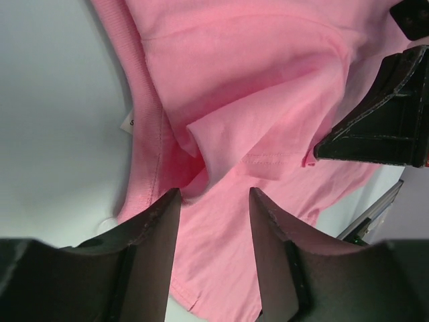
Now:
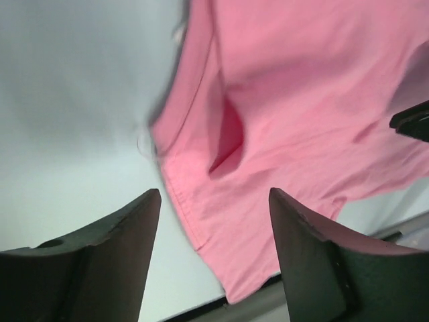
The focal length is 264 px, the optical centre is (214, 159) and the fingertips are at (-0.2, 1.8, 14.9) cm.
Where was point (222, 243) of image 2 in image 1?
[213, 293]
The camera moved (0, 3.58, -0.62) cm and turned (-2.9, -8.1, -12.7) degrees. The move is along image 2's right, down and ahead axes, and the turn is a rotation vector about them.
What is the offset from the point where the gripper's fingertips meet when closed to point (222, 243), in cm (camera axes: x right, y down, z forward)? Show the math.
Same point in image 1: (213, 293)
Lens distortion: small
Without the rotation = (213, 293) rotated by (2.9, 8.1, 12.7) degrees = (222, 278)
Parallax in y = 278 − 243 = 35 px
Pixels from centre = 278 − 159 = 119 px
Depth = (focal length × move down − pixels from centre × move ahead) ÷ parallax = (264 × 3.58 − 119 × (-0.62)) ÷ 35 = (945.12 − (-73.78)) ÷ 35 = 1018.9 ÷ 35 = 29.1 cm
Right of the camera = (x − centre x) × depth ÷ focal length = (222 − 214) × 29.1 ÷ 264 = 0.9 cm
Down from the camera = (y − centre y) × depth ÷ focal length = (243 − 159) × 29.1 ÷ 264 = 9.3 cm
Offset = (right, down, depth) − fingertips = (0.9, 9.3, 29.1) − (-0.2, 1.8, 14.9) = (1.1, 7.5, 14.2) cm
Between the fingers? no
